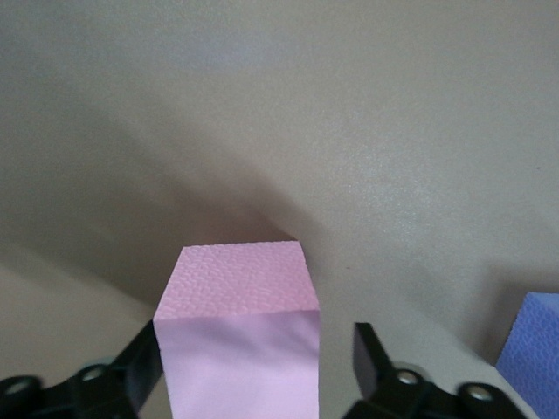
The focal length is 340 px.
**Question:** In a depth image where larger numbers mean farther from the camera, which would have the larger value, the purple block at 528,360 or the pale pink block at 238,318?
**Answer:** the purple block

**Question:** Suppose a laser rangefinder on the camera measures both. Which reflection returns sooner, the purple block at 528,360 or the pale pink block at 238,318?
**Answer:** the pale pink block

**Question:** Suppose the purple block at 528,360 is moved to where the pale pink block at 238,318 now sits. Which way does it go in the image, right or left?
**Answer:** left

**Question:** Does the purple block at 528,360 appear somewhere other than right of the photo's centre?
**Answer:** no

